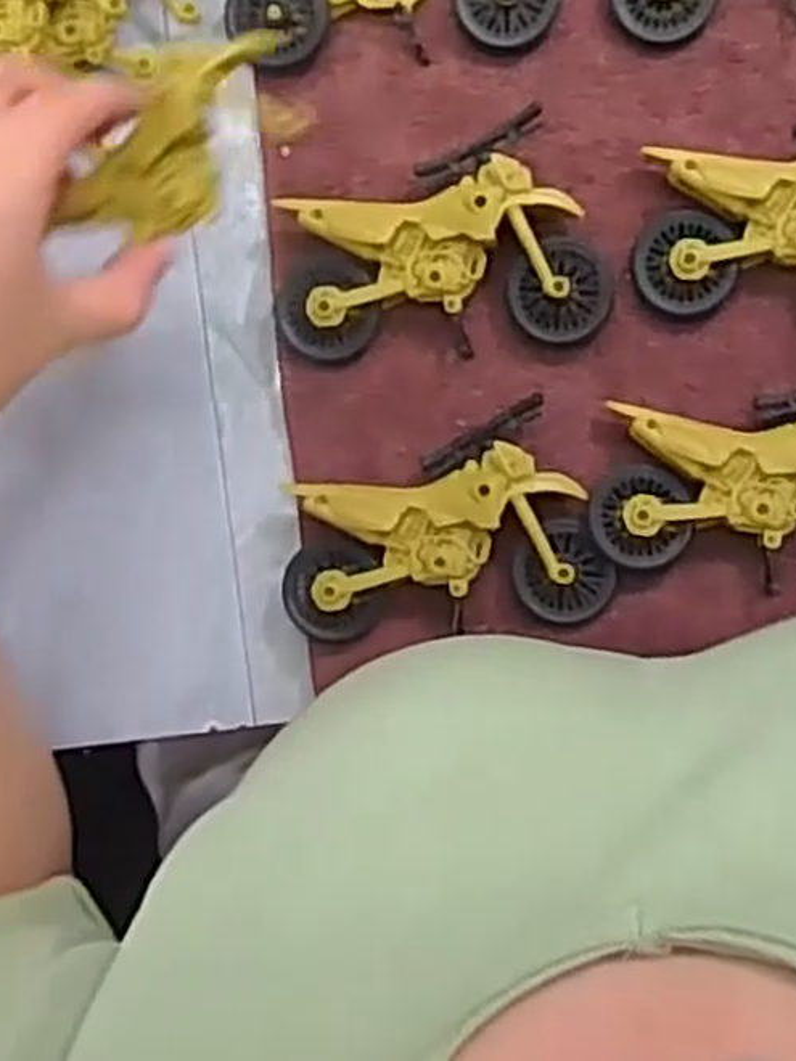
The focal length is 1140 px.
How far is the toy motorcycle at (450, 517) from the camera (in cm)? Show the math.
Opposite edges: (285, 609), (588, 494)
Physical size ≈ 11.9 cm
Size in the image = √((588 - 285)² + (609 - 494)²) = 324 px
Distance = focal length × physical size / size in the image = 1140 × 11.9 / 324 = 41.9 cm
